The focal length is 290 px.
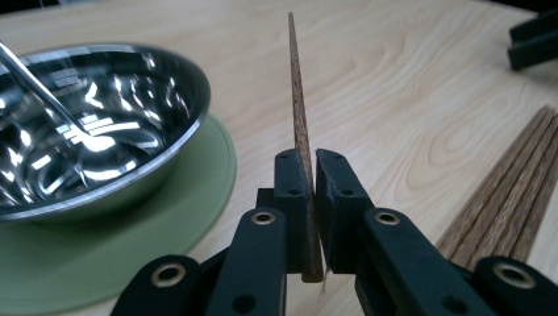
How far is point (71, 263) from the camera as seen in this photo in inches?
5.22

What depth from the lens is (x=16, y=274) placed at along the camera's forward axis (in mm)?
129

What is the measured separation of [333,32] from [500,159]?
0.747 ft

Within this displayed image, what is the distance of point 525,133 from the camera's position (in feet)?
0.71

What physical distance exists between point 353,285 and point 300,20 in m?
0.33

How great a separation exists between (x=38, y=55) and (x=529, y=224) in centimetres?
30.3

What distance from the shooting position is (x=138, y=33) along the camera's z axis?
320mm

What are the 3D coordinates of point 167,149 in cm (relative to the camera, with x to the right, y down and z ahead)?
(-4.7, -0.4, 12.0)

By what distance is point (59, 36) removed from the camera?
309 mm

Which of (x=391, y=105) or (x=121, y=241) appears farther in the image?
(x=391, y=105)

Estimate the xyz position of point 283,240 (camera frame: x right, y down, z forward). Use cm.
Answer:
(0.1, 1.8, 6.4)

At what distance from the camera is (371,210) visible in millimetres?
76

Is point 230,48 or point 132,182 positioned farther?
point 230,48

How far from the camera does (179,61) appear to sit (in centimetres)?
17.3

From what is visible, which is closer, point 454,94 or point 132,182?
point 132,182

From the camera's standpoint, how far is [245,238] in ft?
0.21

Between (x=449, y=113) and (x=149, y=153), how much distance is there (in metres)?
0.23

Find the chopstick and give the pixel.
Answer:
(296, 99)
